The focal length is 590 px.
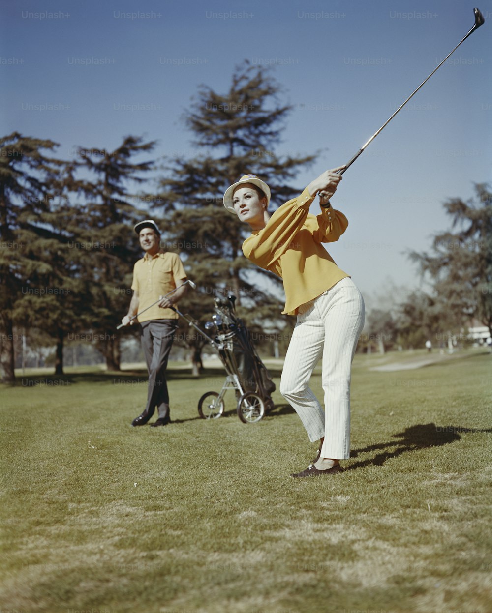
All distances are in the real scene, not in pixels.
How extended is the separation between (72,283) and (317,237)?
1713 cm

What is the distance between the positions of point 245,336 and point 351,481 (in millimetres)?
3918

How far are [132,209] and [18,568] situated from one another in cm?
2337

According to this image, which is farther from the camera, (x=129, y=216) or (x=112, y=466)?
(x=129, y=216)

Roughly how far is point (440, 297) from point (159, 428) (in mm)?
24002

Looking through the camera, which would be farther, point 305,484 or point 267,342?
point 267,342

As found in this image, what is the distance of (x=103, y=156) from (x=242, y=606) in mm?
25957

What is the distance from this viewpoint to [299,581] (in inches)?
83.1

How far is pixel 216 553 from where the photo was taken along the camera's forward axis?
8.05ft

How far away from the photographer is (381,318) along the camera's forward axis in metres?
55.4

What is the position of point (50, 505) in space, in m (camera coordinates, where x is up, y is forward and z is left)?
(-1.13, 3.37, 1.11)

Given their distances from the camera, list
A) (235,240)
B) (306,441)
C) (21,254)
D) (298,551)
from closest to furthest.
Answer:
(298,551) < (306,441) < (21,254) < (235,240)

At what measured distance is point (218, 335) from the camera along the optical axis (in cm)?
720

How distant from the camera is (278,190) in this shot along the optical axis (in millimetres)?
24781

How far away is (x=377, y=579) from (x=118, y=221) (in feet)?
80.3

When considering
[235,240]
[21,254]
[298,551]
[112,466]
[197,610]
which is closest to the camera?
[197,610]

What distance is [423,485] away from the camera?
3.46 m

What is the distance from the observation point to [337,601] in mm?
1949

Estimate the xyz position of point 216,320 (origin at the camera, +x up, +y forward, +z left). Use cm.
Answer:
(-17, 714, 36)

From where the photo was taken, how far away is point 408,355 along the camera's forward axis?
1769 inches

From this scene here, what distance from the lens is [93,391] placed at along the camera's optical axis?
1433 centimetres

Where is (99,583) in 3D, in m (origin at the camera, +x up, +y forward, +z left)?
(-1.01, 2.16, 0.53)

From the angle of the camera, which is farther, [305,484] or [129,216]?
[129,216]
